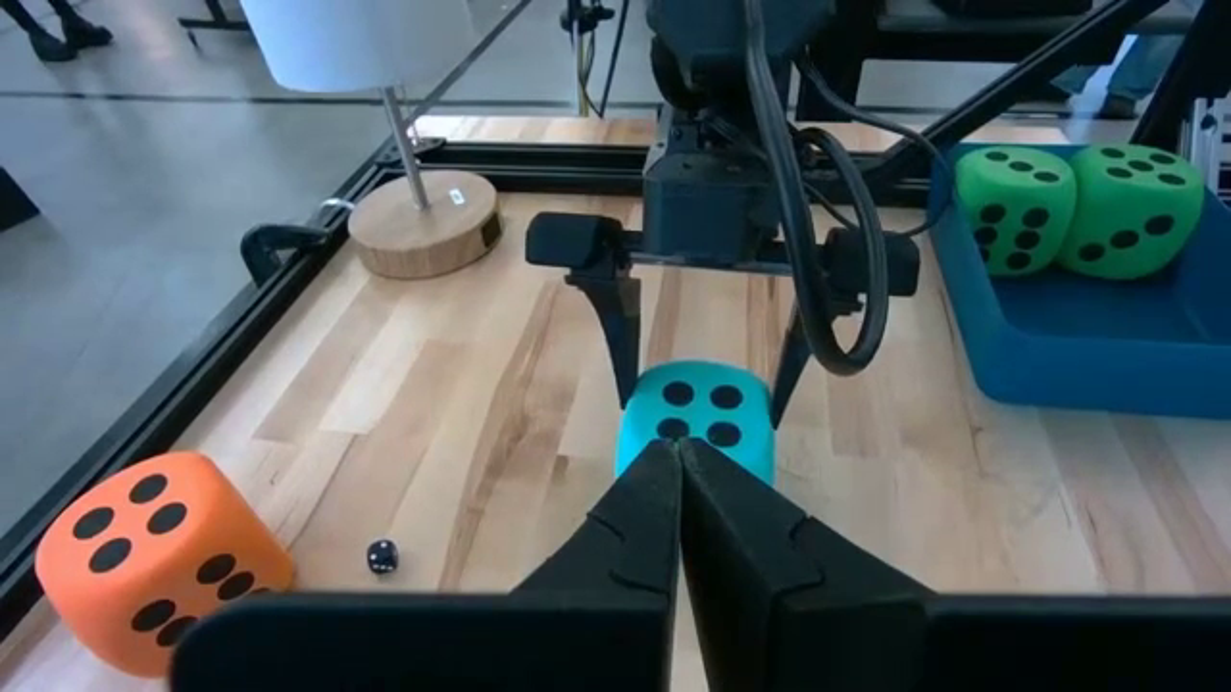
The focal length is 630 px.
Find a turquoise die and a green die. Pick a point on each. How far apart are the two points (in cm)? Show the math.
Turquoise die: pixel (699, 400), depth: about 33.0 cm
Green die: pixel (1014, 179), depth: about 46.4 cm
Gap across the image: about 29.8 cm
Depth gap = 46.4 - 33.0 = 13.4 cm
Distance = sqrt(gap across the image^2 + depth gap^2) = sqrt(29.8^2 + 13.4^2) = 32.7 cm
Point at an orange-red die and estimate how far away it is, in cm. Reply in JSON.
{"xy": [160, 548], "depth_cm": 28.3}
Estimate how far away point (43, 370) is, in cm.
184.8
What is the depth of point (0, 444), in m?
1.64
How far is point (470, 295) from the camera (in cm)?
53.6
